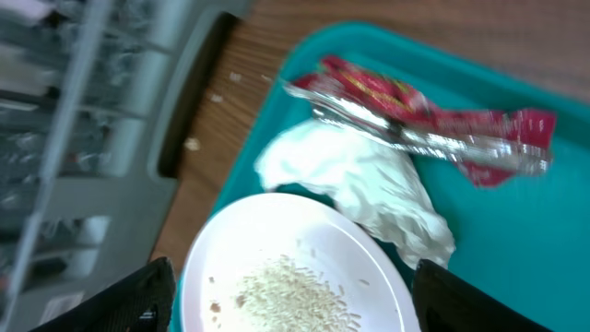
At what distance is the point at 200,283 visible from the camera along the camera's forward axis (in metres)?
0.25

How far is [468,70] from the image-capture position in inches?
6.46

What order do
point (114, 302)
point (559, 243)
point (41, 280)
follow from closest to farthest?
point (114, 302) < point (559, 243) < point (41, 280)

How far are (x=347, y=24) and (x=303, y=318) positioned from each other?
0.20m

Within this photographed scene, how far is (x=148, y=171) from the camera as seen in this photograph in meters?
0.25

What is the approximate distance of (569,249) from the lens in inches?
6.02

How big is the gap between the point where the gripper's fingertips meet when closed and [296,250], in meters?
0.12

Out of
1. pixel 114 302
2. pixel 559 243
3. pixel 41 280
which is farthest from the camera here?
pixel 41 280

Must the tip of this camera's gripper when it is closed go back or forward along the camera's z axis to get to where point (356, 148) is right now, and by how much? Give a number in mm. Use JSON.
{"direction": "forward", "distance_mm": 81}

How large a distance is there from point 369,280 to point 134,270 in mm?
231

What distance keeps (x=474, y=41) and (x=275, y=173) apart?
0.486ft

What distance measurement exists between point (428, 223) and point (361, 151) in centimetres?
5.4

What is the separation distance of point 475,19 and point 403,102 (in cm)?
6.8

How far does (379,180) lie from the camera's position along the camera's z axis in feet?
0.56

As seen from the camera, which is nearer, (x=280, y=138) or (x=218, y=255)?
(x=280, y=138)

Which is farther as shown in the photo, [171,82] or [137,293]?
[171,82]

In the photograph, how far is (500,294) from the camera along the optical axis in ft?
0.54

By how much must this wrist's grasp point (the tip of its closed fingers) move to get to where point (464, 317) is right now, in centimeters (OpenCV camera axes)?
(3.9, 0.0, -2.7)

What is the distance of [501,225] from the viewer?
0.17 metres

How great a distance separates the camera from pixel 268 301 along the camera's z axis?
0.22 meters

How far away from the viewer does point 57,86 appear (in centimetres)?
33.5

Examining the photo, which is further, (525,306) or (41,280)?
(41,280)

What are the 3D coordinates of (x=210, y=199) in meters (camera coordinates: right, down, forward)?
(-0.073, 0.031, 0.266)

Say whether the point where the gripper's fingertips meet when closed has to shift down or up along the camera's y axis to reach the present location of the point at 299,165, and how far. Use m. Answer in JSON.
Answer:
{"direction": "up", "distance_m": 0.034}

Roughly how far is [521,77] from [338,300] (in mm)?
173

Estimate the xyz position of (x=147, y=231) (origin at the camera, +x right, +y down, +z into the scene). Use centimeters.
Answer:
(-13.7, 6.3, 28.1)

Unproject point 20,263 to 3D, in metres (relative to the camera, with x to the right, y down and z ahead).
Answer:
(-0.192, 0.070, 0.210)
